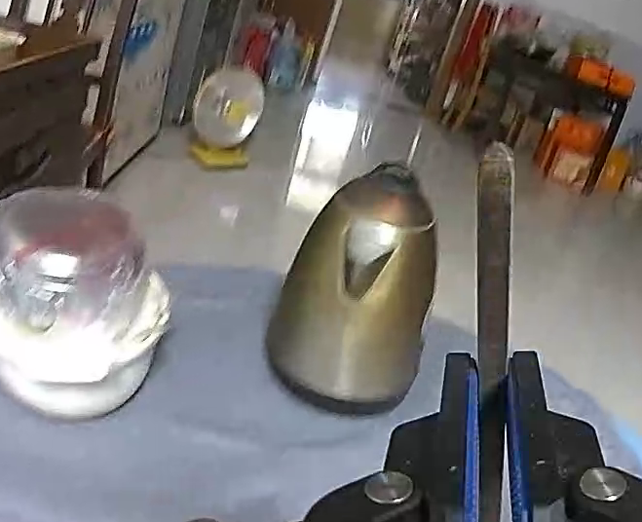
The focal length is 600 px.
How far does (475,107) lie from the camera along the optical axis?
4312 mm

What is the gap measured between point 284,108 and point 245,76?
1.248 m

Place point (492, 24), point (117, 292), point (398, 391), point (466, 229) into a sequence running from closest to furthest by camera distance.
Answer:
1. point (117, 292)
2. point (398, 391)
3. point (466, 229)
4. point (492, 24)

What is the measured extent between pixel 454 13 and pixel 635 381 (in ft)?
11.409

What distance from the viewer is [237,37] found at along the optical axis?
3.611m

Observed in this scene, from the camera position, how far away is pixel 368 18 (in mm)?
4706

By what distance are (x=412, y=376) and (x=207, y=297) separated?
0.258 m

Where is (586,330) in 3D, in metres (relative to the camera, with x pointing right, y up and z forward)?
(1.005, -0.281, 2.122)

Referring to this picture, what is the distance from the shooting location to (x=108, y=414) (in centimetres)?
49.9

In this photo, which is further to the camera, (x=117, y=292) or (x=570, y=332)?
(x=570, y=332)

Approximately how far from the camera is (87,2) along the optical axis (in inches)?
54.52

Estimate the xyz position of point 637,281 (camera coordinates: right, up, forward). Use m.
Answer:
(1.561, -0.124, 2.680)

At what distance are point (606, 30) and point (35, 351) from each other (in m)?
4.775

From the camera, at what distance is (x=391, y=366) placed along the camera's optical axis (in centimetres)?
56.0

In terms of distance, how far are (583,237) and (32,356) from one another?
311.9cm

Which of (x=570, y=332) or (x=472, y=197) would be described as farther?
(x=472, y=197)

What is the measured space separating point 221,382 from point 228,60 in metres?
3.315

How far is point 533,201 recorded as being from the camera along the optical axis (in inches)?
133.13

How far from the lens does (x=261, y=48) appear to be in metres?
3.959

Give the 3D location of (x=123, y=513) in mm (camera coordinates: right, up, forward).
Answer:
(-161, -190, 415)

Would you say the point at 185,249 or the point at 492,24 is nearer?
the point at 185,249

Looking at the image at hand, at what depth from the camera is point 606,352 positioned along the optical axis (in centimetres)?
201.2

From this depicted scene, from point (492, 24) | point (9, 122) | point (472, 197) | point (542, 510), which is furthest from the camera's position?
point (492, 24)
